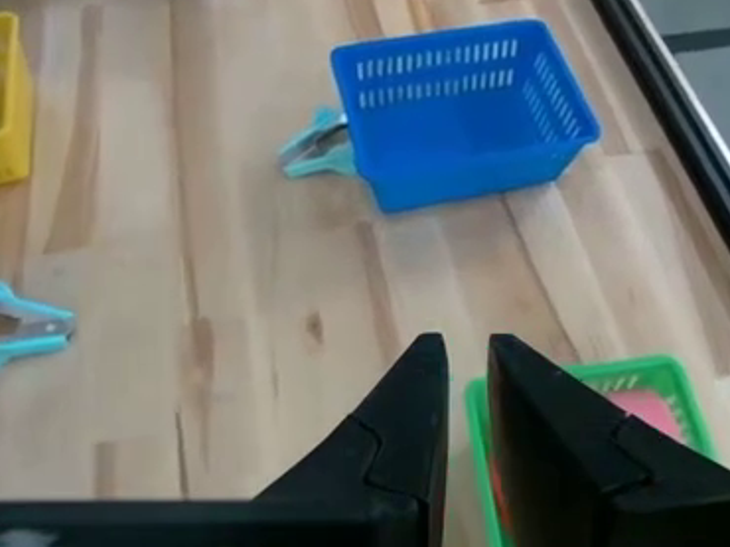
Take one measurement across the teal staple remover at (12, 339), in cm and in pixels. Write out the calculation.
True span ≈ 4.1 cm
Endpoints: (0, 367), (30, 301)
Span in pixels = sqrt((30 - 0)^2 + (367 - 301)^2) = 72 px
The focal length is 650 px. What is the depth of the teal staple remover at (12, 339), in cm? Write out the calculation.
Distance = focal length * true span / span in pixels = 650 * 4.1 / 72 = 37.0 cm
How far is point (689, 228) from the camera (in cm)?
44.1
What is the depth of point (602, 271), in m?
0.42
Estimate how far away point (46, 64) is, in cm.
48.8
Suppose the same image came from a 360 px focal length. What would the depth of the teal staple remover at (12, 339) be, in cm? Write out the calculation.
Distance = focal length * true span / span in pixels = 360 * 4.1 / 72 = 20.5 cm
